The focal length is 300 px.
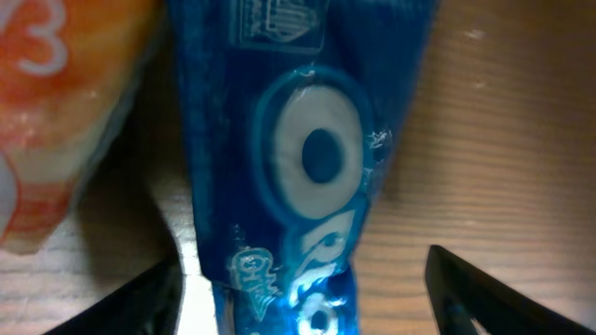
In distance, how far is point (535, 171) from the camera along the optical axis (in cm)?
13.4

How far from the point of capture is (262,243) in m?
0.071

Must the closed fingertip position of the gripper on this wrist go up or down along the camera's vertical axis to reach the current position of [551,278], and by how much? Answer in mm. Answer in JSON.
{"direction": "down", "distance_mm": 26}

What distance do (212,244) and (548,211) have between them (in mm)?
160

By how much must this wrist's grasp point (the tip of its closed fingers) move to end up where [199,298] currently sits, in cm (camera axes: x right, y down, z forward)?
(-3.2, 1.0, 0.7)

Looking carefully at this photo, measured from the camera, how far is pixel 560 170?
5.45 inches

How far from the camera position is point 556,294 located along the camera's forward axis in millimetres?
166

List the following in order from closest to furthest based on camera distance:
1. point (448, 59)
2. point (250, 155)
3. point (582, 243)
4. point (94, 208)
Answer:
point (250, 155) → point (94, 208) → point (448, 59) → point (582, 243)

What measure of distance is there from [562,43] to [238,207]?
0.459 feet

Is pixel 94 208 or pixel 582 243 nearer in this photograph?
pixel 94 208

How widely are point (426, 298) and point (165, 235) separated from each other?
0.115 meters

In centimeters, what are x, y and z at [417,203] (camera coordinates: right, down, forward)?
(4.8, 1.5, 11.9)

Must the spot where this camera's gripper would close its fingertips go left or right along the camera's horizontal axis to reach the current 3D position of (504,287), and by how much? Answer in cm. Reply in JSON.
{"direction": "right", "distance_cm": 4.8}

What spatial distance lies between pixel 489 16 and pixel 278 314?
0.120 meters

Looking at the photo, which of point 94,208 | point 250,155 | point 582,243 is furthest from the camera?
point 582,243

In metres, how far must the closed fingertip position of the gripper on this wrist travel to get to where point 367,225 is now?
0.036

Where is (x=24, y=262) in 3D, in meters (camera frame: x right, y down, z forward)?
(-0.075, 0.027, 0.083)

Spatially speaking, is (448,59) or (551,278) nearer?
(448,59)

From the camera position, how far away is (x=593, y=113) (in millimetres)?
134

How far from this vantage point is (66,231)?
0.274 feet

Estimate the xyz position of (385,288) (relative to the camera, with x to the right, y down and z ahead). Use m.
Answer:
(0.038, 0.052, 0.127)

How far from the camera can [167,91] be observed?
0.265 ft

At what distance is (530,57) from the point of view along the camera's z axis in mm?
114

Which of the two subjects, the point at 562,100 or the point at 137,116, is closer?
the point at 137,116

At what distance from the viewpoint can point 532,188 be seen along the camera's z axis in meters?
0.136

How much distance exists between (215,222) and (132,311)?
2.9cm
